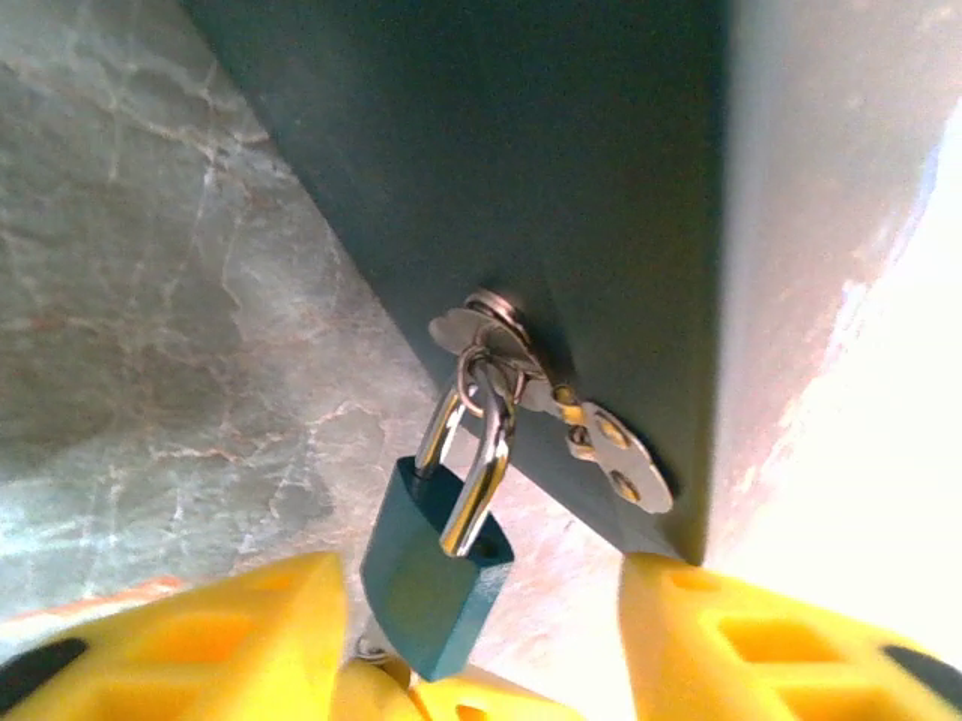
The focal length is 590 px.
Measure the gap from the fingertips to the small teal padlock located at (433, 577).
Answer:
Something like 0.8 centimeters.
